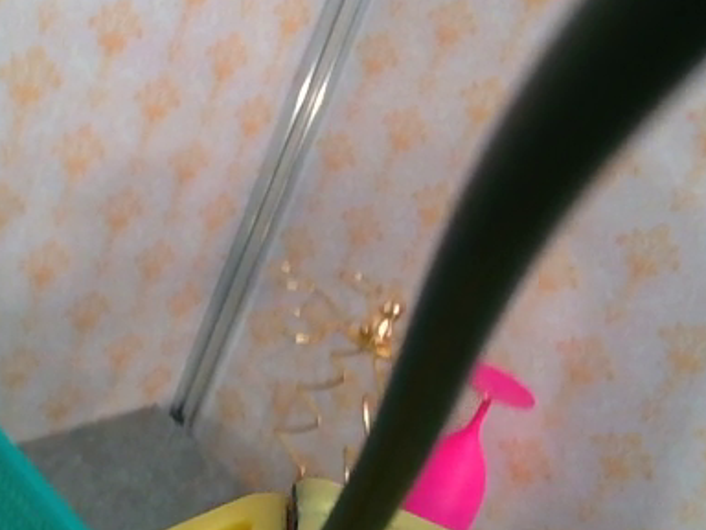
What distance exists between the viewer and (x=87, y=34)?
0.607 m

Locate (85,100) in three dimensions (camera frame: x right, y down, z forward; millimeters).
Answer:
(-244, -150, 639)

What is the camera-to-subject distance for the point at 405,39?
2.634ft

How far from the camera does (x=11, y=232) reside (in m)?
0.650

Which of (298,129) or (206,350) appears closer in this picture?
(298,129)

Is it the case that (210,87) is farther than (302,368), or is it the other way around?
(302,368)

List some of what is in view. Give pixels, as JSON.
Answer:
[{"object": "black cable", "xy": [541, 181]}]

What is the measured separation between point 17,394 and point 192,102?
0.367 metres

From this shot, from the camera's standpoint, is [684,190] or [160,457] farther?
[160,457]

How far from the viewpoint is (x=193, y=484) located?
84.3 cm

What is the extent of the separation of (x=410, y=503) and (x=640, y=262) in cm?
31.0

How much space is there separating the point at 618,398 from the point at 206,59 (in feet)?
1.716

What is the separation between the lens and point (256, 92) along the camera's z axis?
2.659ft

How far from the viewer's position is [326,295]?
879mm

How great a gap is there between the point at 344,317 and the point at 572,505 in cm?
31.5

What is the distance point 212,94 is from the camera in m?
0.759

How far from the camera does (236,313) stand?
37.18 inches

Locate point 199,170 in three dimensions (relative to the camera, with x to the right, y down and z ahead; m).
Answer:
(-0.173, -0.107, 0.801)
